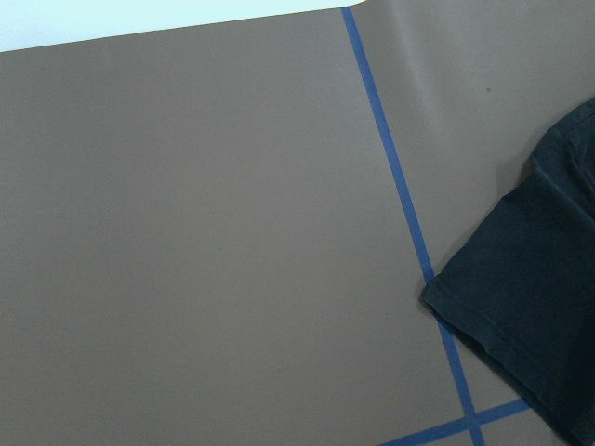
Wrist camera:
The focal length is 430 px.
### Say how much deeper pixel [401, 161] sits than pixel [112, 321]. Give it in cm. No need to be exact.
Measured from the camera, pixel [401, 161] sits behind pixel [112, 321] by 6 centimetres.

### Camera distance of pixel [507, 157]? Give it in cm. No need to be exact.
From the lens, pixel [507, 157] is about 42 centimetres away.

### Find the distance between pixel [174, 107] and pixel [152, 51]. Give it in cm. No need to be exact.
The distance from pixel [174, 107] to pixel [152, 51] is 6 centimetres.

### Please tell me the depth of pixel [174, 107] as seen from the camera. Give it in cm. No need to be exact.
In this image, the depth of pixel [174, 107] is roughly 39 centimetres.

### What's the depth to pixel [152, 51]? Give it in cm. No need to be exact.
Seen from the camera, pixel [152, 51] lies at a depth of 40 centimetres.

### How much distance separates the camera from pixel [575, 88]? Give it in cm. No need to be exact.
The camera sees pixel [575, 88] at a depth of 45 centimetres.

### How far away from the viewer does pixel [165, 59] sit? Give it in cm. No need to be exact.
Pixel [165, 59] is at a depth of 40 centimetres.

